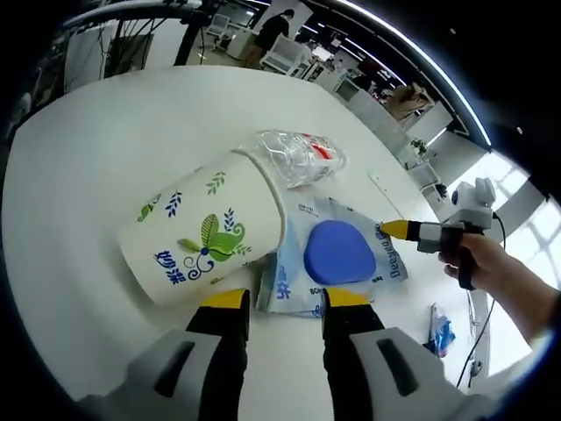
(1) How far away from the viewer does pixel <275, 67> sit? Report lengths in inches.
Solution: Somewhere near 83.0 inches.
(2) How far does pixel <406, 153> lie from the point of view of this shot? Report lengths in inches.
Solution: Somewhere near 97.0 inches.
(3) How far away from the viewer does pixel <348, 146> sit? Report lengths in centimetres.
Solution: Pixel <348, 146> sits about 43.8 centimetres away.
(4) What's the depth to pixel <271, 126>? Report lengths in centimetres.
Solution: Approximately 27.5 centimetres.
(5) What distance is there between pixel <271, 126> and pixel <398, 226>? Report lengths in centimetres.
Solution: Just about 24.7 centimetres.
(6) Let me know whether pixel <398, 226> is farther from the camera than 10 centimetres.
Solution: yes
